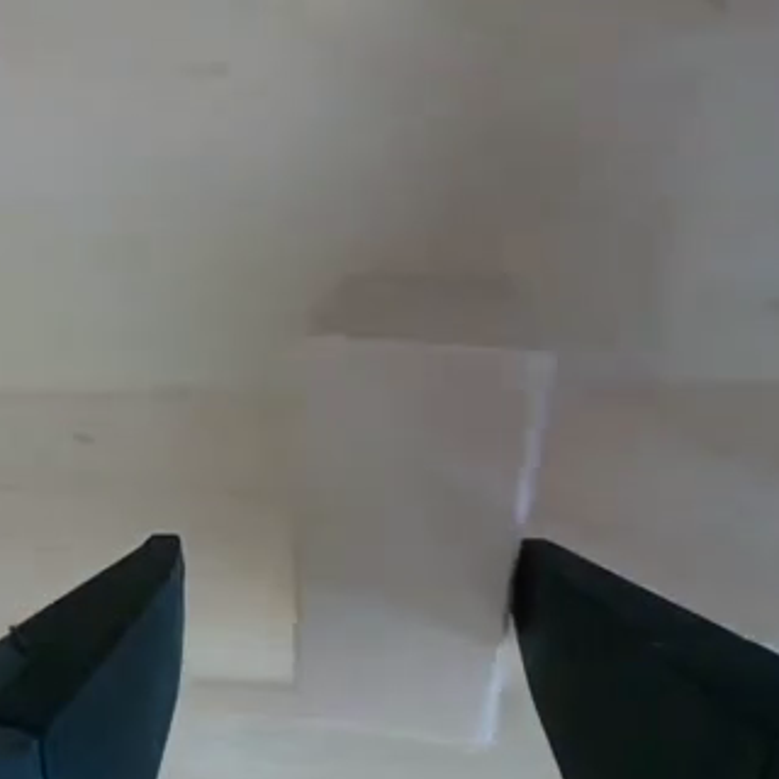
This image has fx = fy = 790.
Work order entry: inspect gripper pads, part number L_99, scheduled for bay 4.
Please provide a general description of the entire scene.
The photo is a blurry close-up of a pale, rectangular, block-like object resting on a light-coloured surface. Two dark gripper fingers enter from the lower left and lower right corners. The surface shows faint lines and a soft shadow.
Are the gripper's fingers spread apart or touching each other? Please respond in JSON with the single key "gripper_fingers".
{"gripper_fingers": "apart"}
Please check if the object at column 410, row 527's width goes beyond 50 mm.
no
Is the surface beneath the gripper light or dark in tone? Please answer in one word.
Light
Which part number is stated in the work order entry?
The part number stated in the work order entry is L_99.
